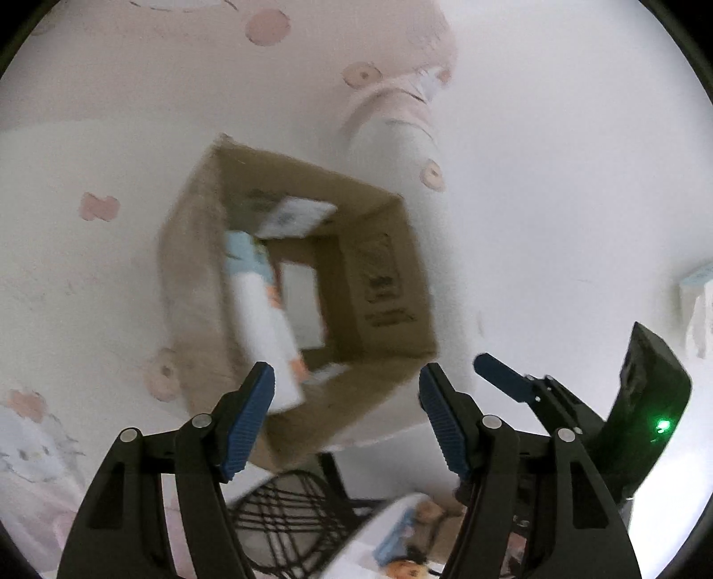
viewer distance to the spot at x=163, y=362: 27.5 centimeters
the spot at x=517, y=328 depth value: 48.2 centimeters
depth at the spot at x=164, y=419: 25.6 centimeters
